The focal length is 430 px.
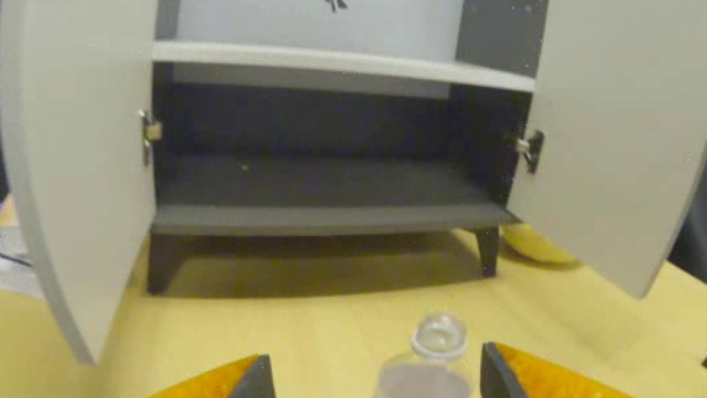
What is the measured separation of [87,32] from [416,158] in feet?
1.932

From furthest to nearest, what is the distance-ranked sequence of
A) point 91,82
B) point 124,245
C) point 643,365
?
point 643,365
point 124,245
point 91,82

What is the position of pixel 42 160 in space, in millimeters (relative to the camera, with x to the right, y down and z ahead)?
(-152, -16, 165)

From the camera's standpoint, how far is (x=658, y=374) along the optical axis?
1.236 feet

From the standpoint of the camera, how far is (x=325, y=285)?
1.762 feet

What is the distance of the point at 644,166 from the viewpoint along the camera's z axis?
0.349 meters

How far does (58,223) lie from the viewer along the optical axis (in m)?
0.187

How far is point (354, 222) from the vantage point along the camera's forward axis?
18.99 inches

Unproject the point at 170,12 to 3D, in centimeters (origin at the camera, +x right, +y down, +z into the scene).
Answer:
(-27.3, -30.2, 52.0)

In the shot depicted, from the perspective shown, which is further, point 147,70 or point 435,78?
point 435,78

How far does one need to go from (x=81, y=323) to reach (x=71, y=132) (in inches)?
5.08

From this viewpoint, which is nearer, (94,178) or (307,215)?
(94,178)

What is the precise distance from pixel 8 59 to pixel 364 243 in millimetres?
561

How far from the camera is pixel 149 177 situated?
403mm

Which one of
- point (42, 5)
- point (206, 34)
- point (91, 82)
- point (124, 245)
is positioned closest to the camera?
point (42, 5)

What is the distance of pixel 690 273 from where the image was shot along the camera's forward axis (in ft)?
3.103

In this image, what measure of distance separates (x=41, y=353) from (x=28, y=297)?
0.109 meters

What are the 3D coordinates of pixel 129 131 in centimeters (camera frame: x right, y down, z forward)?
(-19.4, -6.1, 32.4)

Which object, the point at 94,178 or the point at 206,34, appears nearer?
the point at 94,178

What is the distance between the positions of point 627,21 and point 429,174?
0.392 m

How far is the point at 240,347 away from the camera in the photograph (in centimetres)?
41.7

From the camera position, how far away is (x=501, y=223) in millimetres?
537

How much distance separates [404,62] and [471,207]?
0.793ft
